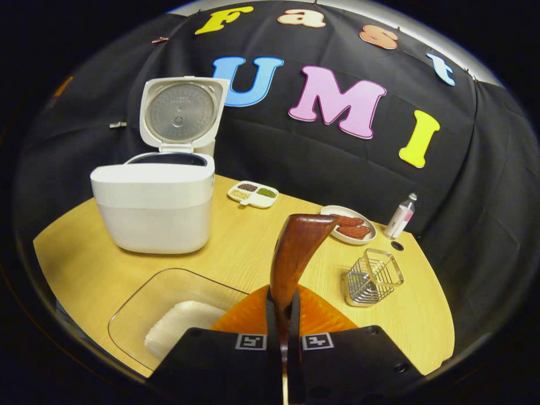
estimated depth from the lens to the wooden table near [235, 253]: 36.0 centimetres
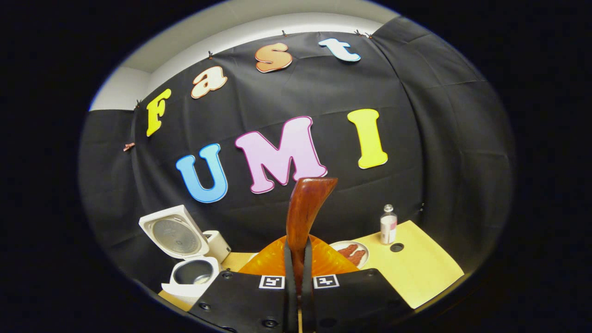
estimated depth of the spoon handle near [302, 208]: 10.6 centimetres
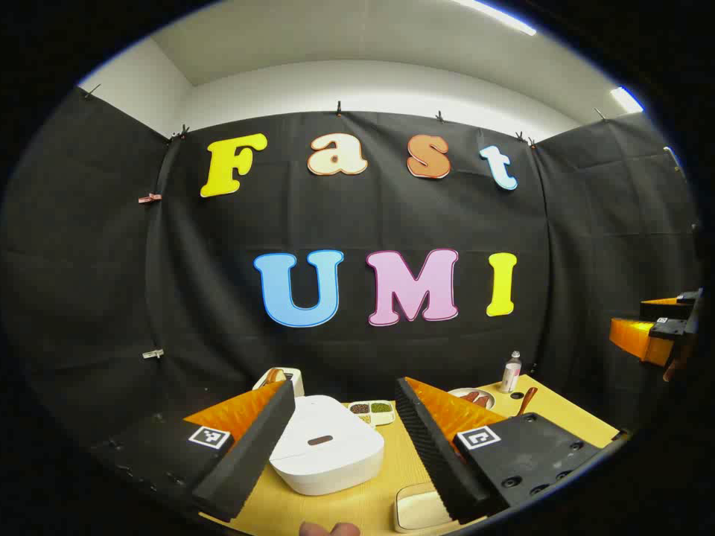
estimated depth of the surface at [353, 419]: 47.6 centimetres
